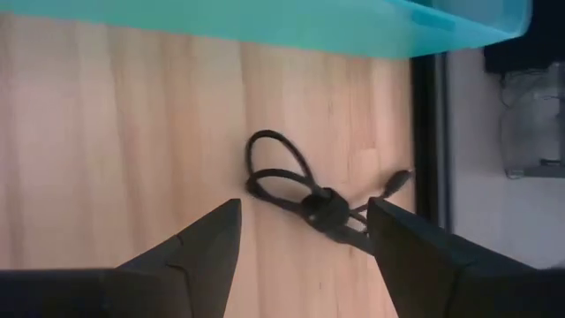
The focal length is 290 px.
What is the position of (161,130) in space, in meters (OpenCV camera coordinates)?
(-0.052, -0.013, 0.125)

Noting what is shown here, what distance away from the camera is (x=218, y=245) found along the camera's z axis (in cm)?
7.4

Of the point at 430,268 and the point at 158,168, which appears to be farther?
the point at 158,168

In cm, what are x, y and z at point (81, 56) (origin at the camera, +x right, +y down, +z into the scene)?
(-7.7, -4.1, 11.0)

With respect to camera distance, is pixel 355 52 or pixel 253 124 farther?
pixel 355 52

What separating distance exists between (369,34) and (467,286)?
0.12 m

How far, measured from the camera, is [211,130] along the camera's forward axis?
13.6cm

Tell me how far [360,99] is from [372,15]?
3.01 inches

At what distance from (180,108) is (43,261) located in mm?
79

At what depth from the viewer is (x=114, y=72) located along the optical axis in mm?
116

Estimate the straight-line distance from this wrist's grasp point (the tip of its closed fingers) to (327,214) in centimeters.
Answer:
4.2

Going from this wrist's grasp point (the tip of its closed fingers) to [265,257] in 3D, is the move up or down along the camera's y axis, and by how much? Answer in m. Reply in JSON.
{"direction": "down", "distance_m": 0.033}

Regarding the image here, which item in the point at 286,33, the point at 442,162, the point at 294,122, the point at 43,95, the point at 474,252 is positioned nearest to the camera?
the point at 474,252

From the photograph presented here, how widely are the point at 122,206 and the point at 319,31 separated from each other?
0.377 ft

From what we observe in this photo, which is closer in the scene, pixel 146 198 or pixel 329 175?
pixel 146 198

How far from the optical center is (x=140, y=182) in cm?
12.2

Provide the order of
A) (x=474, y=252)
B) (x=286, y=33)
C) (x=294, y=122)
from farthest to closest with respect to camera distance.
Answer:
(x=294, y=122), (x=286, y=33), (x=474, y=252)

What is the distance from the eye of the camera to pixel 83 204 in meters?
0.11

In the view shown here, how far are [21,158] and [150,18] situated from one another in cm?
7.0

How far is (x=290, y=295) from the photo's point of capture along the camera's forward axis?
0.527 feet

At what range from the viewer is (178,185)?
129mm

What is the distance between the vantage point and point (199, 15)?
10.6cm

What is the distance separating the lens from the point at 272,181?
153 millimetres

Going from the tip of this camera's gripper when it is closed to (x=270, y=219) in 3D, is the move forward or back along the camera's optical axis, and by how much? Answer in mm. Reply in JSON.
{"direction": "forward", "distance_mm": 44}

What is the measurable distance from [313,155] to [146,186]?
8.9 cm

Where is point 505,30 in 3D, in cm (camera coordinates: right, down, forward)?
(11.8, -6.8, 14.8)

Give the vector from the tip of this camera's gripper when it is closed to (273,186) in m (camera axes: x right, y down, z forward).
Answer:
(-0.014, -0.004, 0.044)
